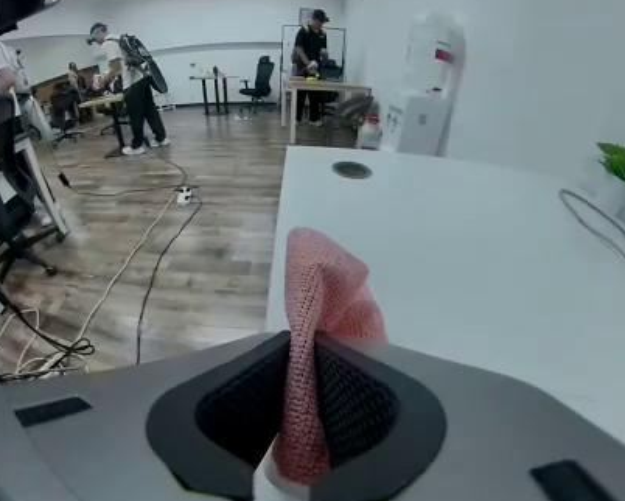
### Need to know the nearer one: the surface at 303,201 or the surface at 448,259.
The surface at 448,259 is nearer.

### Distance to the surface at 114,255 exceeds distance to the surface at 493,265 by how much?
Depth difference is 97.7 cm.

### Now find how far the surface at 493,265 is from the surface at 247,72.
Just about 575.5 cm.

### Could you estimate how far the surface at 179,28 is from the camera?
Roughly 326.5 cm from the viewpoint.

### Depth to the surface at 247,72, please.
Close to 415.5 cm.

